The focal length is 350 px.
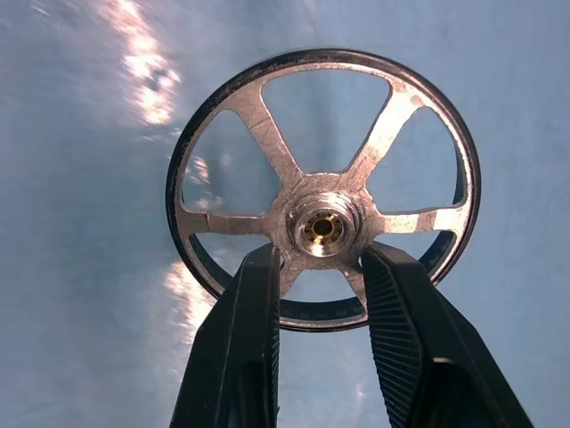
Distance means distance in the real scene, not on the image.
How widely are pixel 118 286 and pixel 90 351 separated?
32 mm

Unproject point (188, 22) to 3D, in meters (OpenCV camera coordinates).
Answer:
(-0.041, -0.084, 0.152)

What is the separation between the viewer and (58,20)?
0.439ft

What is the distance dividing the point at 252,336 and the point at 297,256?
0.123 feet

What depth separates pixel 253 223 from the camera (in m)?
0.097

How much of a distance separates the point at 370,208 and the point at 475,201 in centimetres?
2.8

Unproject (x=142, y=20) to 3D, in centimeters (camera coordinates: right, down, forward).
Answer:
(-5.8, -8.1, 14.5)

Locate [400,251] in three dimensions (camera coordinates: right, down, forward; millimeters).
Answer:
(29, 9, 88)

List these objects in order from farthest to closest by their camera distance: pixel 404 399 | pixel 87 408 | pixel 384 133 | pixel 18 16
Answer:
pixel 87 408
pixel 18 16
pixel 384 133
pixel 404 399

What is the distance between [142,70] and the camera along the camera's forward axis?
14.9 cm

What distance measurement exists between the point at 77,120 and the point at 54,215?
40mm

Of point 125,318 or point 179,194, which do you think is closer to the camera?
point 179,194

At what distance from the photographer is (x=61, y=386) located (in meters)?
0.156

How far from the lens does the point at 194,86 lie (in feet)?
0.519

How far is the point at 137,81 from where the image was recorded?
149 millimetres

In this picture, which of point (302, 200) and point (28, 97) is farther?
point (28, 97)

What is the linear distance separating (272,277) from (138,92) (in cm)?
11.5

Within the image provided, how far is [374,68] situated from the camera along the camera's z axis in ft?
0.270

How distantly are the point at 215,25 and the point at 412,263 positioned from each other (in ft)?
0.447

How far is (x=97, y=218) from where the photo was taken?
0.151 meters

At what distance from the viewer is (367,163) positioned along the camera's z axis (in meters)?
0.090

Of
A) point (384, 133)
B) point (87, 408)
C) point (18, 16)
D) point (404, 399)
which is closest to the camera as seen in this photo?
point (404, 399)
